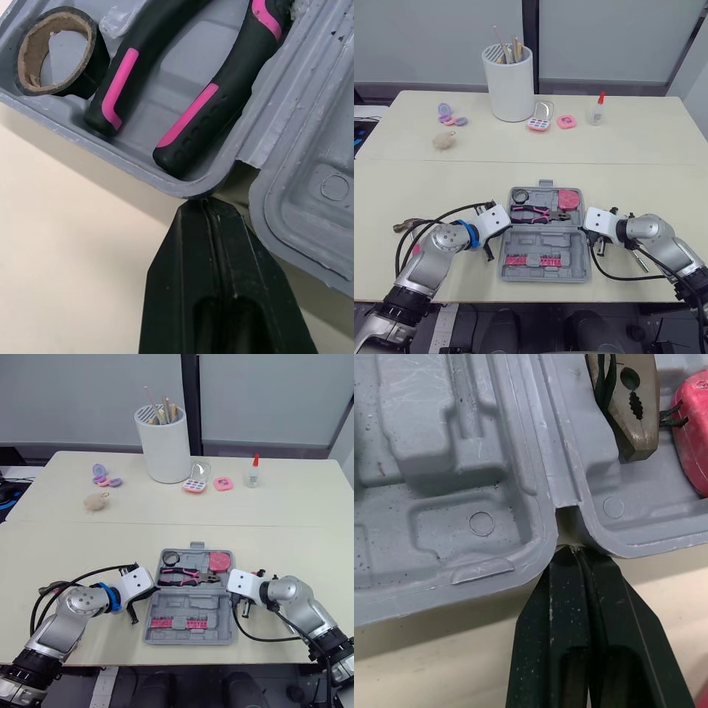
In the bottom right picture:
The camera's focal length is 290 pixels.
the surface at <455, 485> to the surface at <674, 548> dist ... 3 inches
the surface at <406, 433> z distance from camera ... 3 inches
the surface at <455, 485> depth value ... 4 inches
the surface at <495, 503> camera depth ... 4 inches
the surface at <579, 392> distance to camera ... 4 inches
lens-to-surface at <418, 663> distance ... 3 inches
